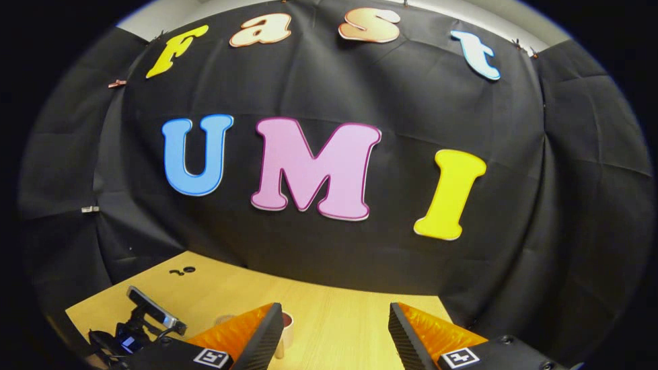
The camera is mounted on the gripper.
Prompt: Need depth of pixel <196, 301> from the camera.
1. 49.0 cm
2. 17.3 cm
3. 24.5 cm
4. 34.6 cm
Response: 1.

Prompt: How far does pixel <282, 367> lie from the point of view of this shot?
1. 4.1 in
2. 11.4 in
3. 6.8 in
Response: 2.

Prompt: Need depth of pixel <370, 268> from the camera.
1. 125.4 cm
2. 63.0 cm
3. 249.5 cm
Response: 2.

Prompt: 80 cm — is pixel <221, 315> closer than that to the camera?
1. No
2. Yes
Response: 2.

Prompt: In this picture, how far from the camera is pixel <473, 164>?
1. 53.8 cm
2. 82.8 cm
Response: 1.

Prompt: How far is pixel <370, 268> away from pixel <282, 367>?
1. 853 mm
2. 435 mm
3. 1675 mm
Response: 2.

